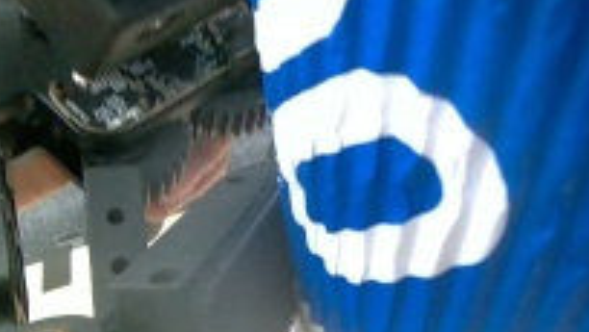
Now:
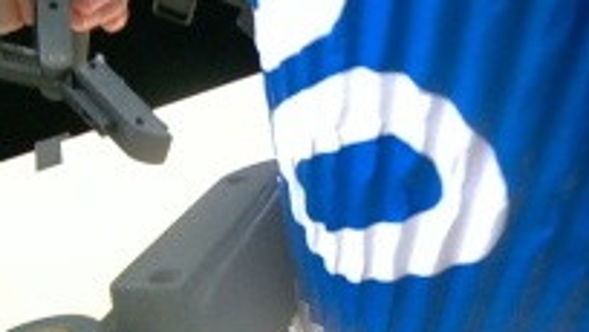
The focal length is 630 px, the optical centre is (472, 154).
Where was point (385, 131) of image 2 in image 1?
moved
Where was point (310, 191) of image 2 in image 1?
on the gripper
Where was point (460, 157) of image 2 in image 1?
moved
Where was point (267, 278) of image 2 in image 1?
on the gripper
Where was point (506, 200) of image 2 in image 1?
moved
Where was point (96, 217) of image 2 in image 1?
out of view
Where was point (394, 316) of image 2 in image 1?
on the gripper
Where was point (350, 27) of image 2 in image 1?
on the gripper
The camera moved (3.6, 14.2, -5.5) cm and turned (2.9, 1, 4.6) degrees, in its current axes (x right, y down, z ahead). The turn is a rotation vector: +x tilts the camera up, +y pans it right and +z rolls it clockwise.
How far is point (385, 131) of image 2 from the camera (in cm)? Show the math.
In image 1: it moved, so can't triangulate
Depth by eye: about 5.4 cm
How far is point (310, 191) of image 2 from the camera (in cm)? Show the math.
In image 1: it moves with the camera, so can't triangulate
Depth by eye: about 6.3 cm
